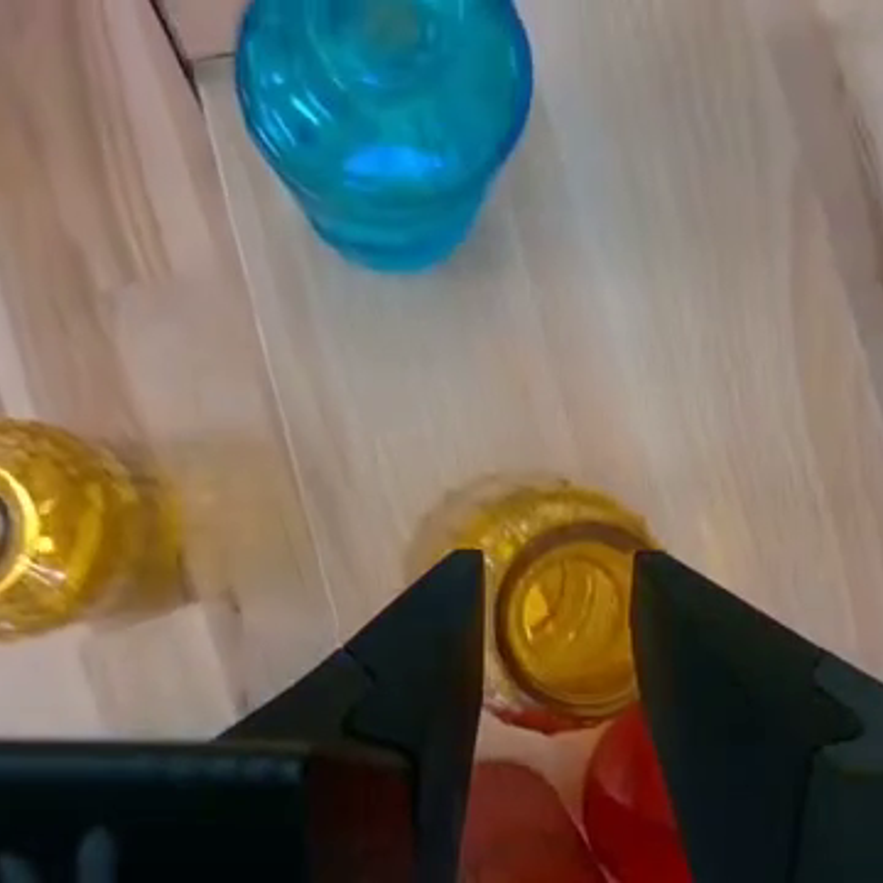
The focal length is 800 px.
> Would the centre of the photo get closer to the red vase at (629, 822) if the red vase at (629, 822) were nudged slightly rightward?
no
> Which way, leftward or rightward in the camera's view, must the yellow vase at (25, 528) be slid to knock into the red vase at (629, 822)?
rightward
> Which vertical rule-of-thirds line is the yellow vase at (25, 528) farther from: left or right?
right
> If a horizontal line sweeps down the photo from its top edge, which would it touch first, the red vase at (629, 822) or the yellow vase at (25, 528)?
the yellow vase
> Would a line sliding down from the top of the photo reach the yellow vase at (25, 528) before the red vase at (629, 822)?
yes
